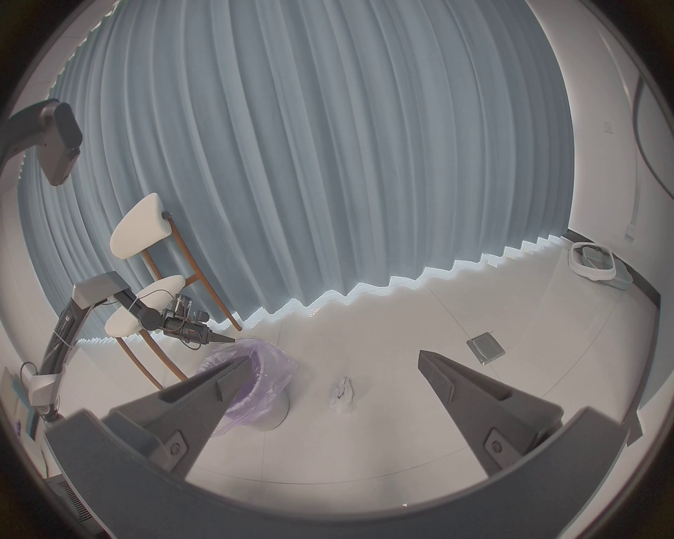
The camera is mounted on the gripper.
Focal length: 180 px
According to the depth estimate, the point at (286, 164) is 67.4 cm from the camera.
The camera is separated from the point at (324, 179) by 68.8 cm.
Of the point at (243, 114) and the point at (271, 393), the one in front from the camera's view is the point at (271, 393).
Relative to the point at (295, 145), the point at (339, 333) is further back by 14.6 cm.
